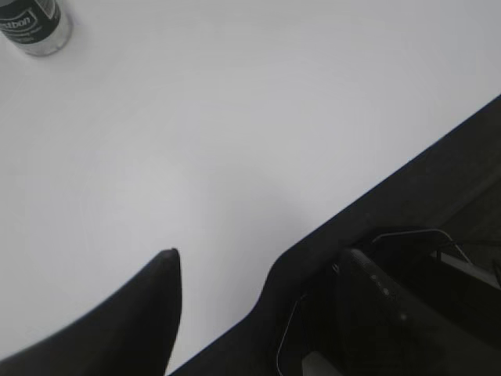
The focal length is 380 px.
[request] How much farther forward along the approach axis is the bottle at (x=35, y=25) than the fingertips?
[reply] 273 mm
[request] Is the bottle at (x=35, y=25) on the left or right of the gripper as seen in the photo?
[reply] left
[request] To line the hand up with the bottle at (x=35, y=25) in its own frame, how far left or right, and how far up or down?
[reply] 198 mm to the left, 72 mm up
